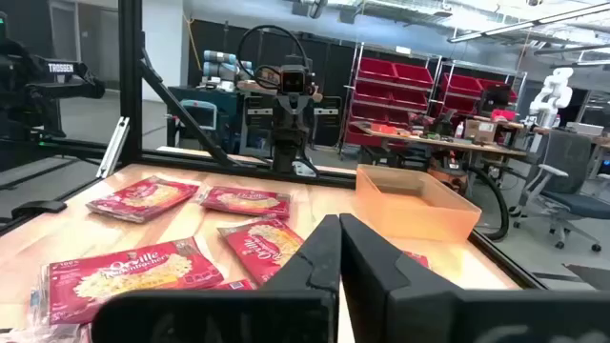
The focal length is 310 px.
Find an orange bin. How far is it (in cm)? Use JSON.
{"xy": [412, 209], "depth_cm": 52.0}
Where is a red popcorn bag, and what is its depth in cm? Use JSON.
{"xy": [168, 266], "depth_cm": 36.7}
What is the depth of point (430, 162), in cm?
323.7
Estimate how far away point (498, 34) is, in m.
4.933
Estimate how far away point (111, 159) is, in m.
0.634
